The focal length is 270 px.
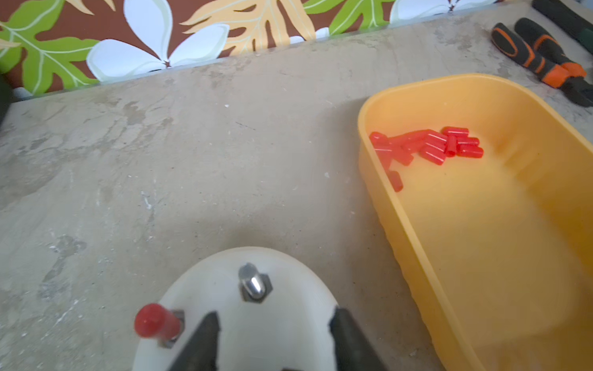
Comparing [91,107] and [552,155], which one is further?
[91,107]

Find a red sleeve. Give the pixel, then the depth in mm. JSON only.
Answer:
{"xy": [155, 323], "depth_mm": 97}

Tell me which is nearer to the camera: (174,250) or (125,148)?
(174,250)

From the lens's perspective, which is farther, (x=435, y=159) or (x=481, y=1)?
(x=481, y=1)

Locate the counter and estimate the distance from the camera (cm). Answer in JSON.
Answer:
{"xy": [184, 164], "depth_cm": 29.9}

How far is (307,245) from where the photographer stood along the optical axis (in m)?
0.25

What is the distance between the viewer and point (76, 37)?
35.6 centimetres

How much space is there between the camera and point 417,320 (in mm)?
221

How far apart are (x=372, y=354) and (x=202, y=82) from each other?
15.14 inches

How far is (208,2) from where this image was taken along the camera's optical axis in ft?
1.22

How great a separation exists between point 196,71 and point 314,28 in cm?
21.1

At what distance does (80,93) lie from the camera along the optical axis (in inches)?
14.46

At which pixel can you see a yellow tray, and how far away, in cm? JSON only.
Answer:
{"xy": [514, 267], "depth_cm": 23.9}

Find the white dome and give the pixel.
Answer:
(290, 288)

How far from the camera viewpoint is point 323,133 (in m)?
0.32

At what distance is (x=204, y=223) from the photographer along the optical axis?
0.860 feet

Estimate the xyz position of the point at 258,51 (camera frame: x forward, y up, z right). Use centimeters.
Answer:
(45.0, 21.7, -6.7)

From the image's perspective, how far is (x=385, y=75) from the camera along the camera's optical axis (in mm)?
376

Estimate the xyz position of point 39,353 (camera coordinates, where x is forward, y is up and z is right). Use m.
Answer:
(0.204, -0.126, -0.208)

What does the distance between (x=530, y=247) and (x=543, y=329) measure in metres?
0.06

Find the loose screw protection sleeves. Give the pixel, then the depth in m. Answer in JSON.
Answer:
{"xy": [431, 144], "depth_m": 0.295}

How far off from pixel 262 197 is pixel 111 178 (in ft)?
0.58
